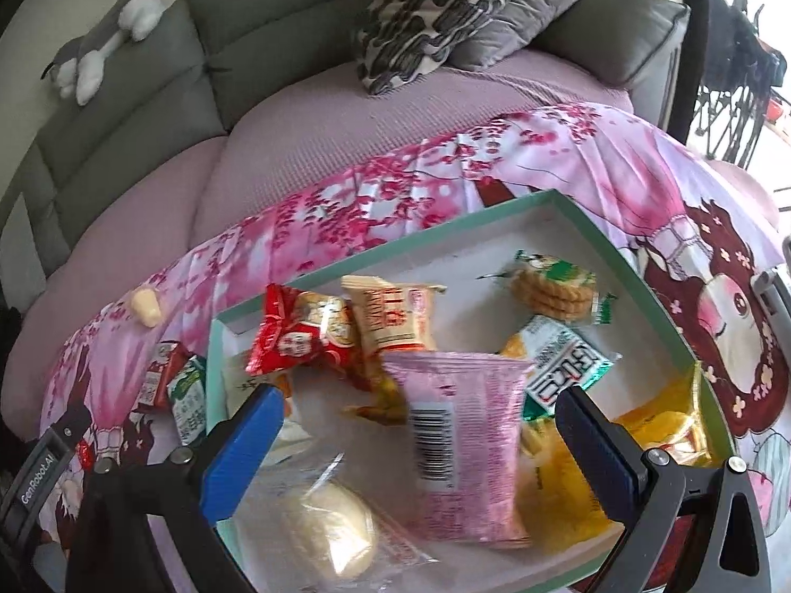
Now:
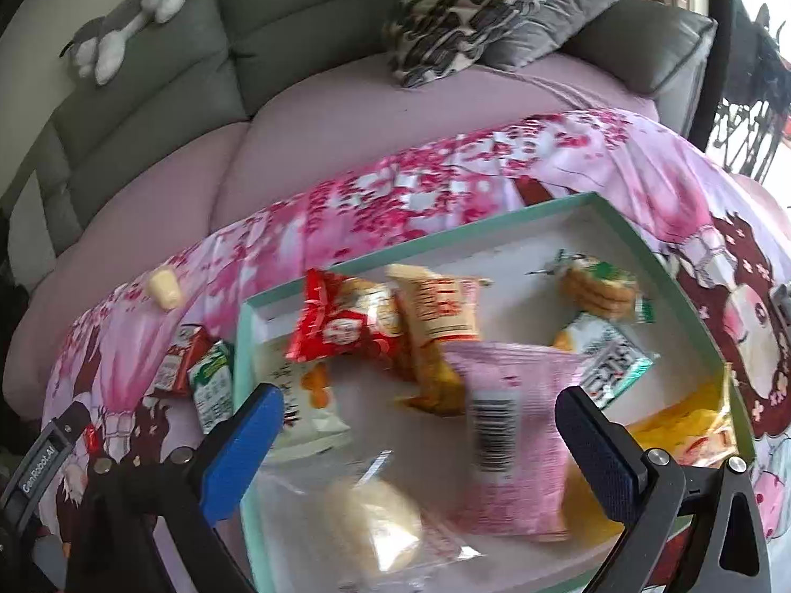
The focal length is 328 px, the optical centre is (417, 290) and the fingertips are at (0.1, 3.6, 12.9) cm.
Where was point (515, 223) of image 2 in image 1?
[470, 226]
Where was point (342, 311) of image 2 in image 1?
[296, 324]
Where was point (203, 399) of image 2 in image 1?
[180, 413]
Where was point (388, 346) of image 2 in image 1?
[340, 357]
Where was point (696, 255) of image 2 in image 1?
[667, 247]
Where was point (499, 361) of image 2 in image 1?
[437, 370]
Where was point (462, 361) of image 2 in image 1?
[401, 370]
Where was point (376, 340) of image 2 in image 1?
[329, 351]
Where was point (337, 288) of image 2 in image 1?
[293, 302]
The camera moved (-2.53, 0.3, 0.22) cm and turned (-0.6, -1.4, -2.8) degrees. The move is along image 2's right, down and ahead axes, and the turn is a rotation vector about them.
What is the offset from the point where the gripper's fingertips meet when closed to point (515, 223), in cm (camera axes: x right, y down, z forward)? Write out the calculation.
Same point in image 1: (470, 226)
Lens distortion: too large to triangulate
Estimated depth ≈ 23.3 cm
Right of the camera ≈ 7.3 cm
Down from the camera ≈ -5.0 cm
Offset = (right, down, depth) - fingertips = (7.3, -5.0, 23.3) - (0.1, 3.6, 12.9) = (7.2, -8.6, 10.4) cm
Between the fingers? no
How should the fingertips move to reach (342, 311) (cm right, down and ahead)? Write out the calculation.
Same point in image 1: (296, 324)
Lens distortion: too large to triangulate
Estimated depth ≈ 18.3 cm
Right of the camera = (x - centre x) · depth / focal length = (342 - 417) · 18.3 / 328 = -4.2 cm
Down from the camera = (y - centre y) · depth / focal length = (311 - 290) · 18.3 / 328 = 1.2 cm
Offset = (right, down, depth) - fingertips = (-4.2, 1.2, 18.3) - (0.1, 3.6, 12.9) = (-4.3, -2.4, 5.4) cm
Between the fingers? no
